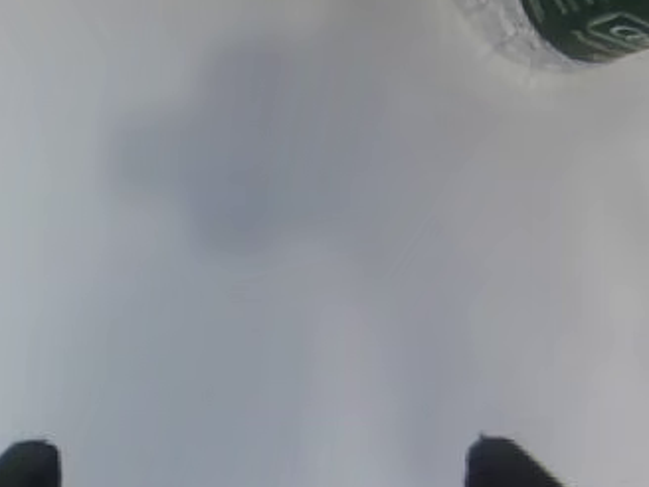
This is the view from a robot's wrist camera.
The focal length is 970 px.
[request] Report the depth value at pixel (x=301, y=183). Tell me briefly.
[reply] Approximately 31.6 centimetres.
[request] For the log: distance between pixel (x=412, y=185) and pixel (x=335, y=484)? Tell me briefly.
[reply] ~10.2 centimetres
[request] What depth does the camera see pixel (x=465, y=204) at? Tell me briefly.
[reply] 34.0 centimetres or so.
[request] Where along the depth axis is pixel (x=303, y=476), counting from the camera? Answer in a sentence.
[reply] I'd say 31.3 centimetres.
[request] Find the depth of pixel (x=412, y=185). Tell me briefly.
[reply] Close to 33.2 centimetres.
